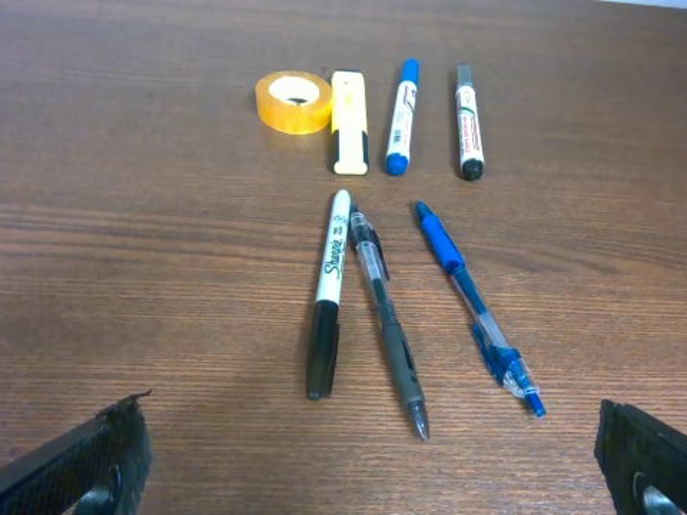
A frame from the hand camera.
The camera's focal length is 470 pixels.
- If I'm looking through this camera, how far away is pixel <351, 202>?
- around 0.295 meters
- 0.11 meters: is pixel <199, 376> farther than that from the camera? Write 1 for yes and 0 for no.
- 1
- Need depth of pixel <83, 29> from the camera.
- around 0.418 meters
